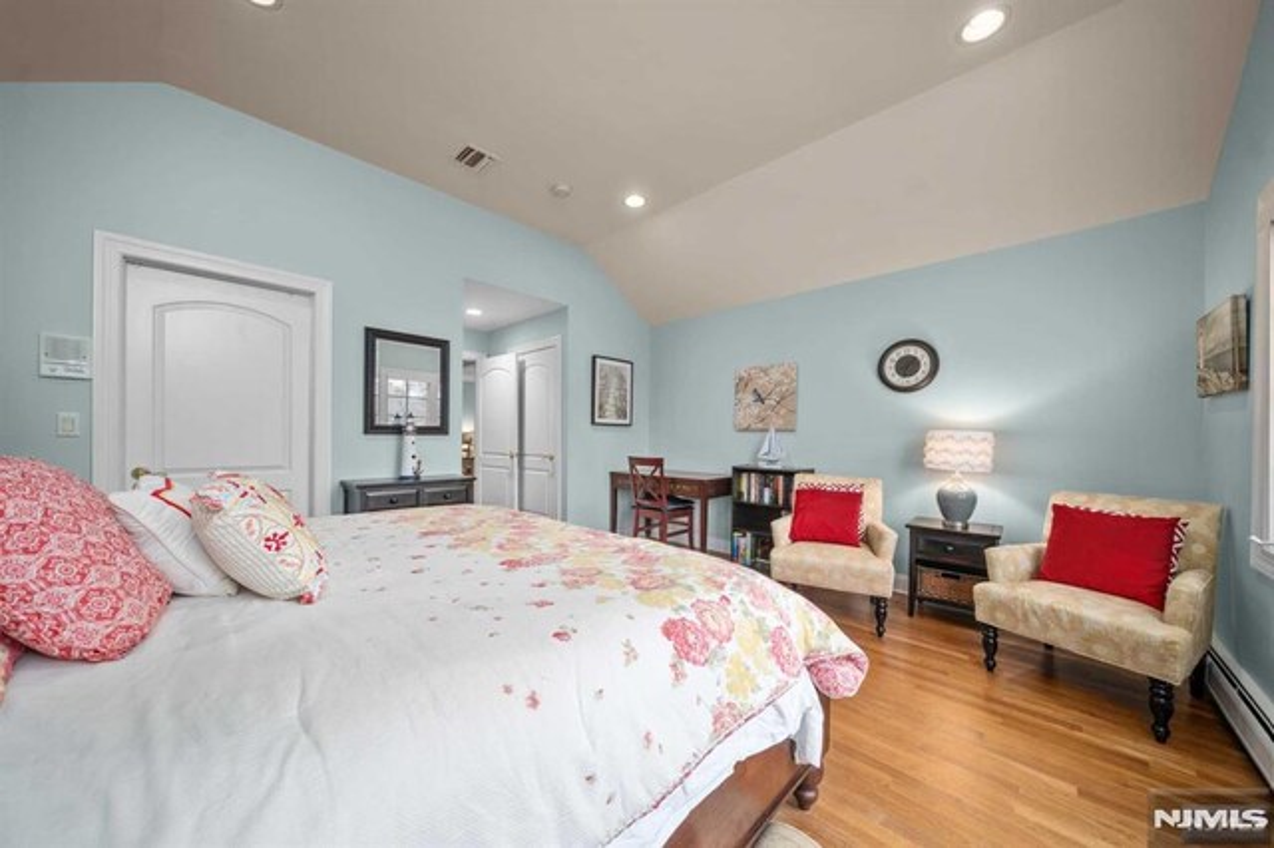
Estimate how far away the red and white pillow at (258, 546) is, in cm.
102.7
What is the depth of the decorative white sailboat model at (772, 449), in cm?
401.6
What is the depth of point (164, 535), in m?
1.042
